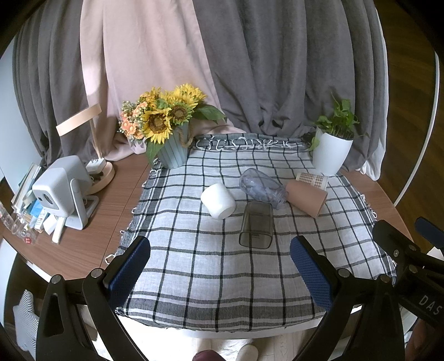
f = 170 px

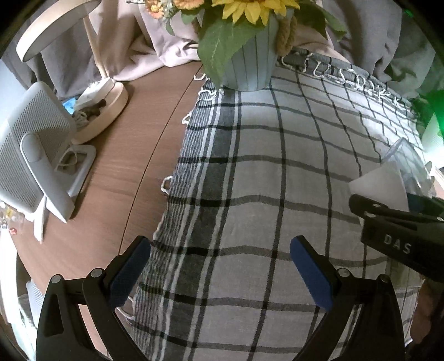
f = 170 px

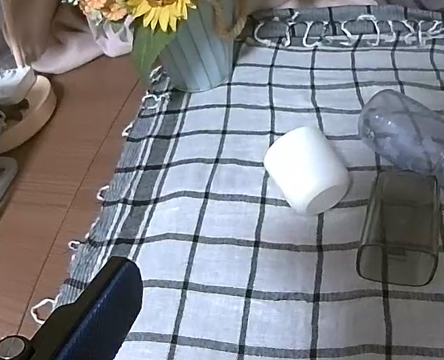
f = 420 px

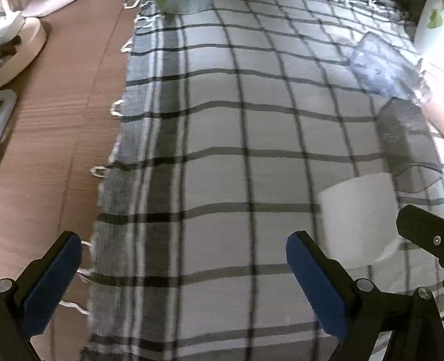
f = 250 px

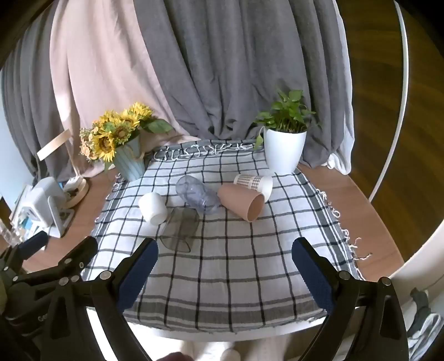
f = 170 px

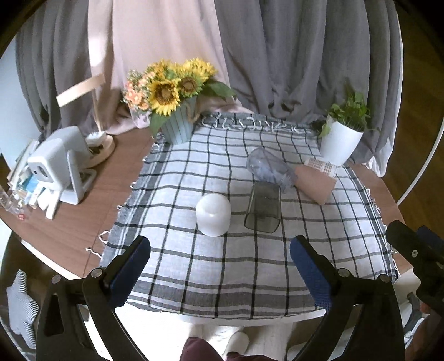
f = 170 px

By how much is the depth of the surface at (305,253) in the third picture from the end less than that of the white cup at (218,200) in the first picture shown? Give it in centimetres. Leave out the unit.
28.7

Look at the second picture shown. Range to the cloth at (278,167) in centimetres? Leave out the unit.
19.2

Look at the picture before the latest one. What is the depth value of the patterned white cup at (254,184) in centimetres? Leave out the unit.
43.6

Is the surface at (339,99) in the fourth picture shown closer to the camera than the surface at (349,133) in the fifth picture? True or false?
True

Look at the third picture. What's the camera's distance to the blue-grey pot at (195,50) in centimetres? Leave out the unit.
54.2

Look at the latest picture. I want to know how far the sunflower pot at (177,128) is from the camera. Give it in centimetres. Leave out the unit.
49.6

